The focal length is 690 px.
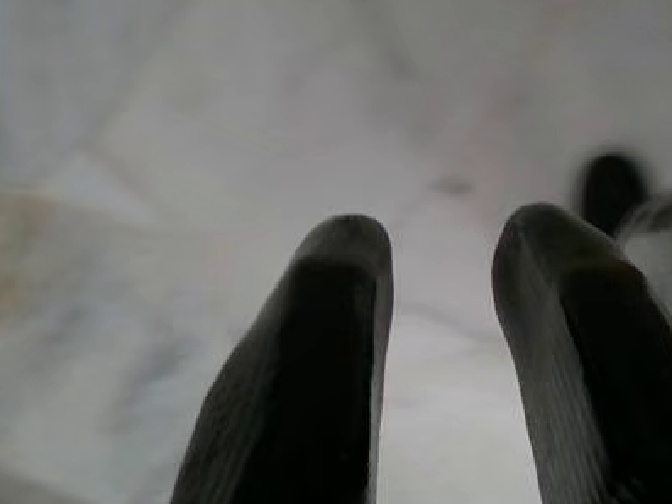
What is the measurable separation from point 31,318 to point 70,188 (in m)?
0.17

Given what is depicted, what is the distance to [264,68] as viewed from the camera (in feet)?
2.63

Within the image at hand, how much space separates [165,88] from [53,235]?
0.23 meters

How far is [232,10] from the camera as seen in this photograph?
0.80 metres

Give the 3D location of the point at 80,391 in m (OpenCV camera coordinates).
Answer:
(-0.316, 0.172, 0.903)

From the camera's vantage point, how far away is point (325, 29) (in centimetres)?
78.2

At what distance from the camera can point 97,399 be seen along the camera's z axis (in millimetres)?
898

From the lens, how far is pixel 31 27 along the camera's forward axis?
2.838 feet

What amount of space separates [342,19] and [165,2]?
219mm

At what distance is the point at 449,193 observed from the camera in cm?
72.7

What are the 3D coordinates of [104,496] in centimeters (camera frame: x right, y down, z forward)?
(-28.9, 30.4, 91.8)

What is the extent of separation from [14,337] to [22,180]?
201mm

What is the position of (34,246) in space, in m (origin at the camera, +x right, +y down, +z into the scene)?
(-0.375, -0.009, 0.894)

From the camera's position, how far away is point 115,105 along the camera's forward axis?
848 millimetres

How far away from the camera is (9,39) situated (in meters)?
0.87

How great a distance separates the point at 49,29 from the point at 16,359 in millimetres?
418

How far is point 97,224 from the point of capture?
868 millimetres

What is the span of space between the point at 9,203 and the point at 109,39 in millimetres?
244
